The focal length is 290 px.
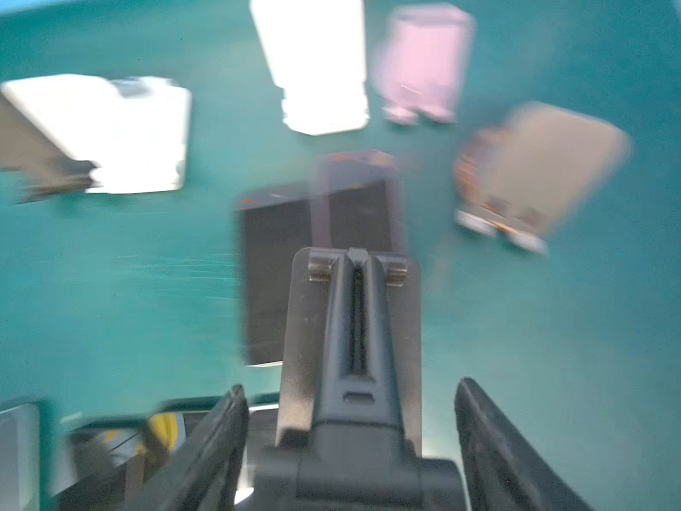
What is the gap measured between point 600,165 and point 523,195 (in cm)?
4.8

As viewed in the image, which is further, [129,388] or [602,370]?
[129,388]

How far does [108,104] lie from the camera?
21.5 centimetres

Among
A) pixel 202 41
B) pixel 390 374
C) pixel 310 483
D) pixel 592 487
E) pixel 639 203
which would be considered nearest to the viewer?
pixel 310 483

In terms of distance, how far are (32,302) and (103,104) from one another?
0.662 ft

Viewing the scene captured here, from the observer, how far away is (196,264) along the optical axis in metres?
0.276

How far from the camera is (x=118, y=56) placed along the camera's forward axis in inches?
12.71

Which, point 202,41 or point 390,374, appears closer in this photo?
point 390,374

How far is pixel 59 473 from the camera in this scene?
0.259 m

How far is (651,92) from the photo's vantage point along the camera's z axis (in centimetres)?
26.5

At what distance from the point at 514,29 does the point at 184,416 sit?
0.470 meters

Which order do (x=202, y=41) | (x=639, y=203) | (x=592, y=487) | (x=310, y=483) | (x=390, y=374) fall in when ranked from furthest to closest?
(x=202, y=41) > (x=639, y=203) > (x=592, y=487) > (x=390, y=374) > (x=310, y=483)

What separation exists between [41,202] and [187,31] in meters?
0.235

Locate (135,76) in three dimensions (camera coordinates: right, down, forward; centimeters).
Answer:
(-23.4, -19.1, 31.7)

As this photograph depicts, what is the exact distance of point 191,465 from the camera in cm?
6.4

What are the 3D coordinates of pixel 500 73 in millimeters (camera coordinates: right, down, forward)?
(164, -174, 280)

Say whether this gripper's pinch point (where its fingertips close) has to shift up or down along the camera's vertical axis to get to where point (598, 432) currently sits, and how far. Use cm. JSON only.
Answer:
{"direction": "down", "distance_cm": 8.4}

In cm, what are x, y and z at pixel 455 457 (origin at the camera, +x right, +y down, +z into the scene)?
(2.8, 4.5, 7.1)

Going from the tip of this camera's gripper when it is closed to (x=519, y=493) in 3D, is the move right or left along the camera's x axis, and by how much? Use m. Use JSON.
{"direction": "right", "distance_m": 0.035}

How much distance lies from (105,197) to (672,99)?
0.568 meters

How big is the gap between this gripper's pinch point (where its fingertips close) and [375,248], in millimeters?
174

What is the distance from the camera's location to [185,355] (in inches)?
10.42

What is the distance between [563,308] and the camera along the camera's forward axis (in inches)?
9.59

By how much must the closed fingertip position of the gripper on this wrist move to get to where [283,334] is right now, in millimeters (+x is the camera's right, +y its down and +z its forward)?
(-50, 19, 159)

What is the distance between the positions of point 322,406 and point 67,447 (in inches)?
12.34

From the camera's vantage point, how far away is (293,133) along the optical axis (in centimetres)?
28.8

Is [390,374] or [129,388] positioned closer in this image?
[390,374]
